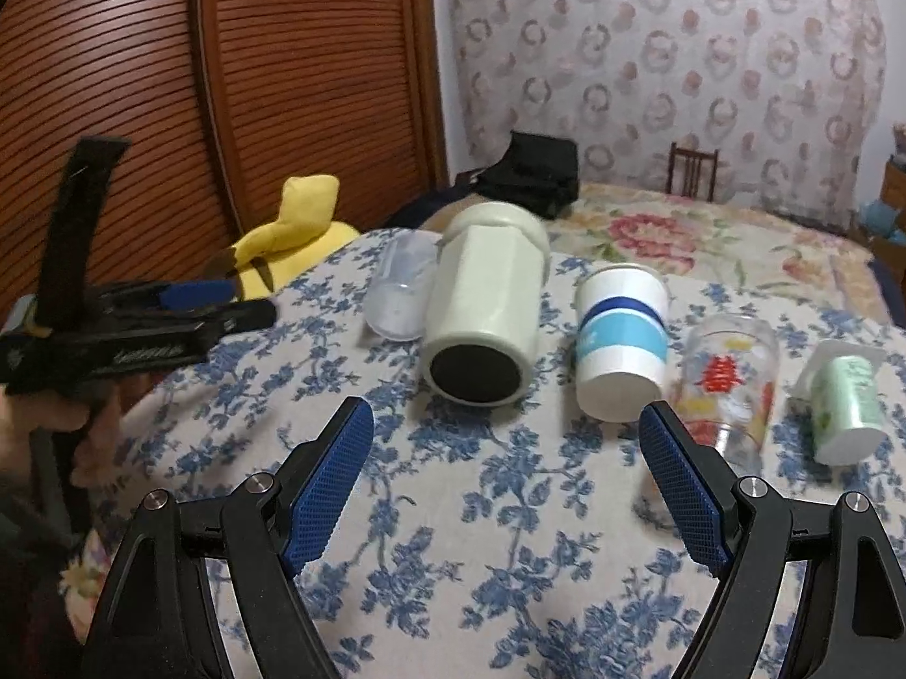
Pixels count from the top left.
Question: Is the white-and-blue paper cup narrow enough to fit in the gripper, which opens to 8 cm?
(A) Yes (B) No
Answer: (A)

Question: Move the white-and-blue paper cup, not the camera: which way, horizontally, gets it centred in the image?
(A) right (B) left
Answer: (B)

